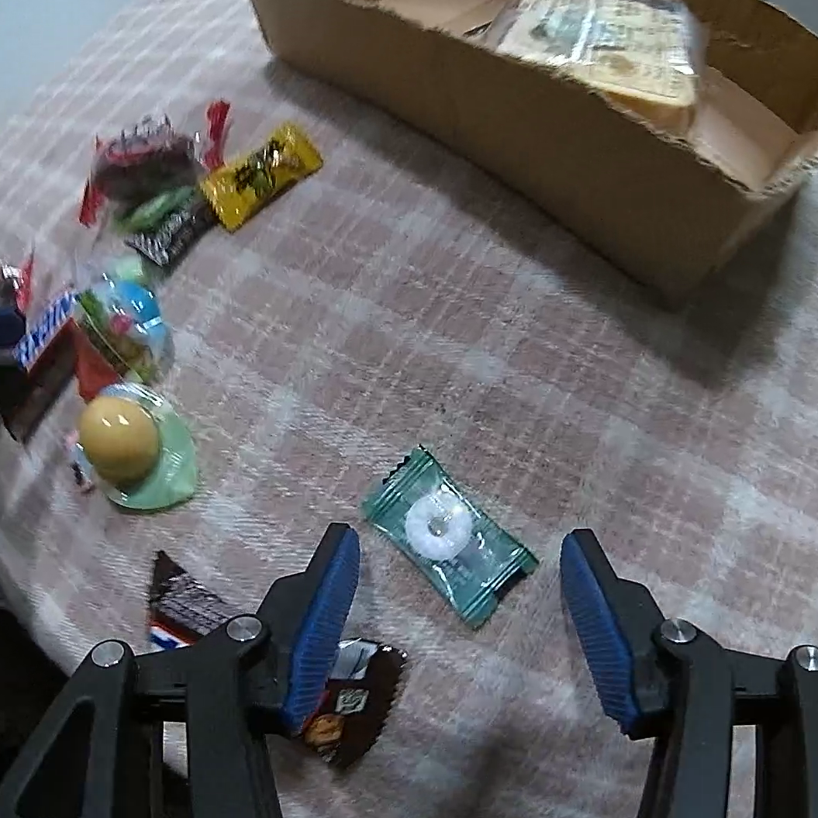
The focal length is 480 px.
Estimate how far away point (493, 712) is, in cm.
11.5
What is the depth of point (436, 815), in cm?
10.6
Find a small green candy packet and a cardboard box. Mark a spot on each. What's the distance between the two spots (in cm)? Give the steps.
Small green candy packet: pixel (471, 560), depth ≈ 12.3 cm
Cardboard box: pixel (381, 11), depth ≈ 11.1 cm
Gap across the image ≈ 17.0 cm
Depth gap = 12.3 - 11.1 = 1.2 cm
Straight-line distance = √(gap across the image² + depth gap²) = √(17.0² + 1.2²) = 17.0 cm
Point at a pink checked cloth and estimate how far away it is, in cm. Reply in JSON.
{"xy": [794, 455], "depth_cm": 13.3}
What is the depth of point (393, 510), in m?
0.130
